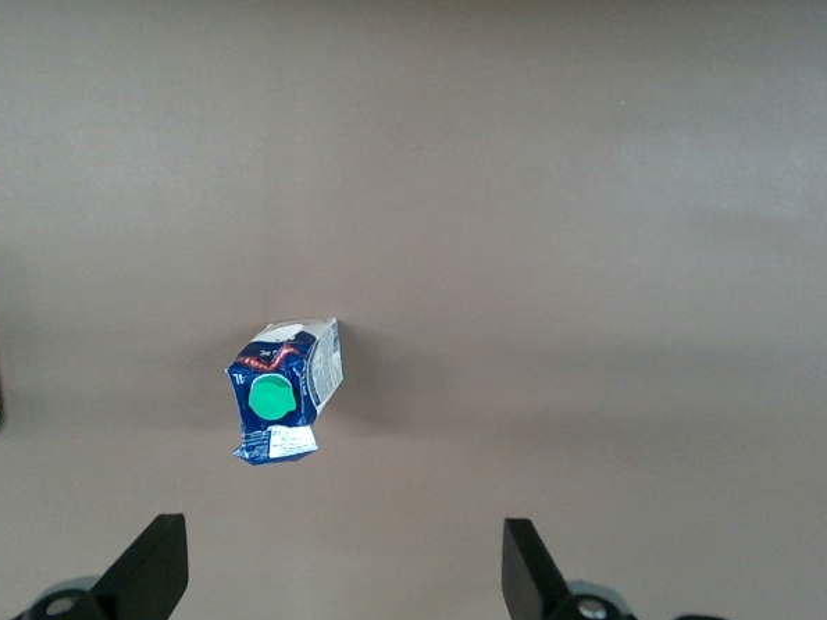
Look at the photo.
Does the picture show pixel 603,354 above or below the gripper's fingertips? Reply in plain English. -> In the picture, pixel 603,354 is above the gripper's fingertips.
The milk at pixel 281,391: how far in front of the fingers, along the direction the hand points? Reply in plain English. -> In the pointing direction, the distance still to close between the jaws and the milk at pixel 281,391 is 22.7 cm.
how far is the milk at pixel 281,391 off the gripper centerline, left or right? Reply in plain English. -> Centering the tool tip on the milk at pixel 281,391 calls for a sideways translation of 6.2 cm left.
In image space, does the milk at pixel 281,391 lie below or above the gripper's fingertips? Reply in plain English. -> The milk at pixel 281,391 appears above the gripper's fingertips in the photo.
